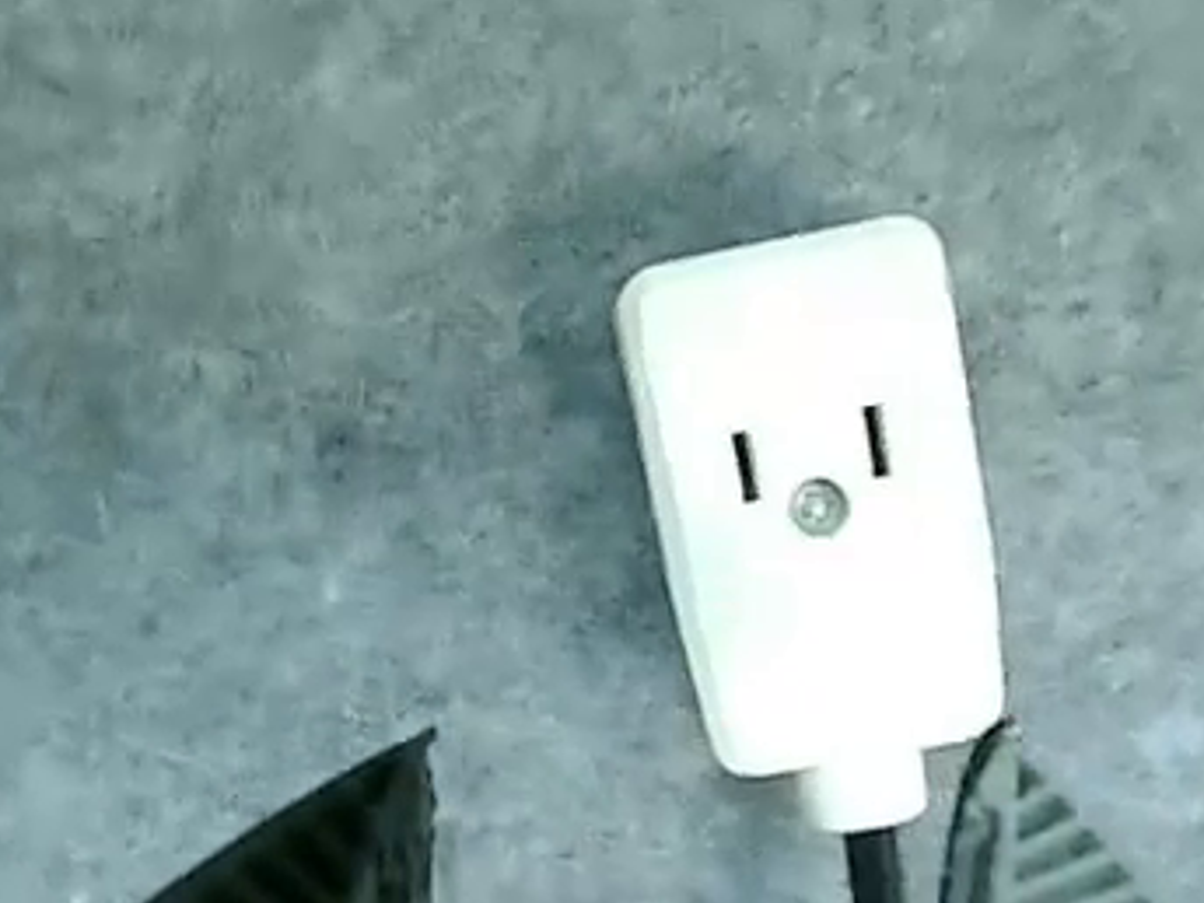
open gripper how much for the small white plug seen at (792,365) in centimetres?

2.9 cm

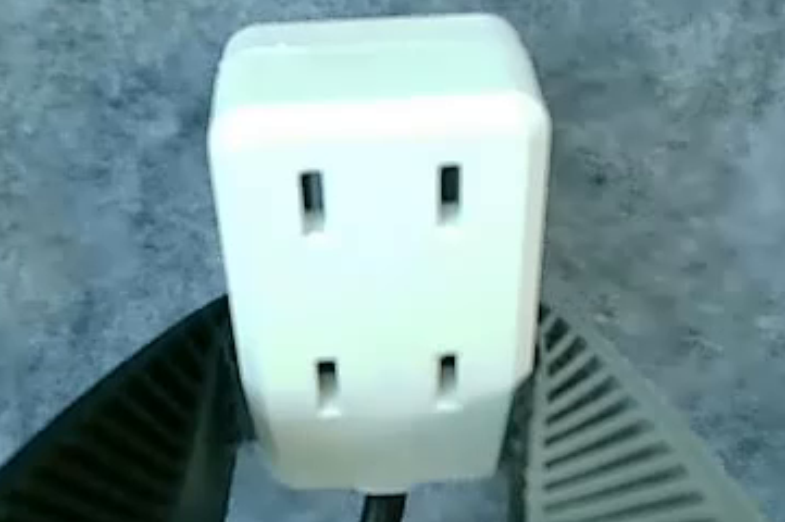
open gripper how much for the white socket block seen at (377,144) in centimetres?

3.2 cm

